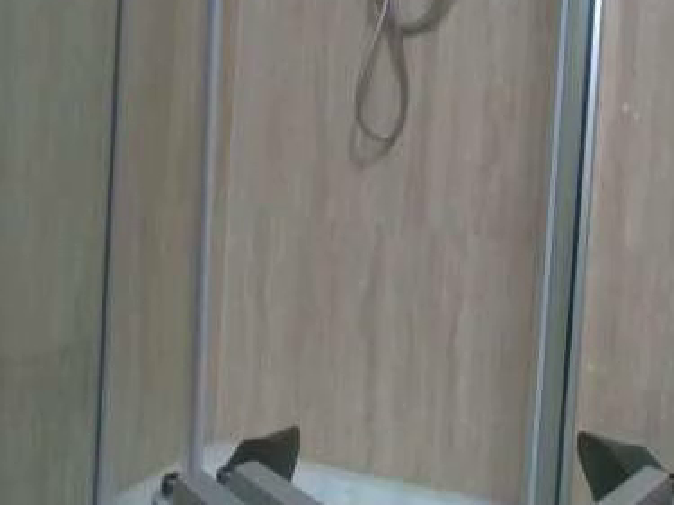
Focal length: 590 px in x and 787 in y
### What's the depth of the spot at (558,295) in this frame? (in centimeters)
88.1 cm

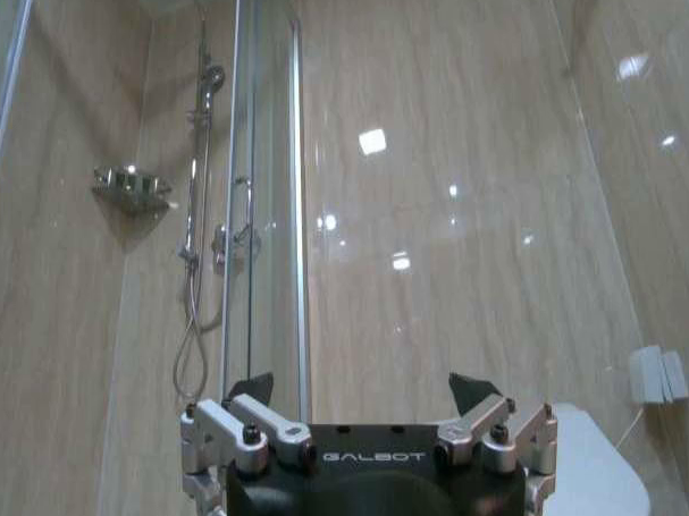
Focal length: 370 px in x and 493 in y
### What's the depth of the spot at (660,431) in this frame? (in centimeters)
107.0 cm

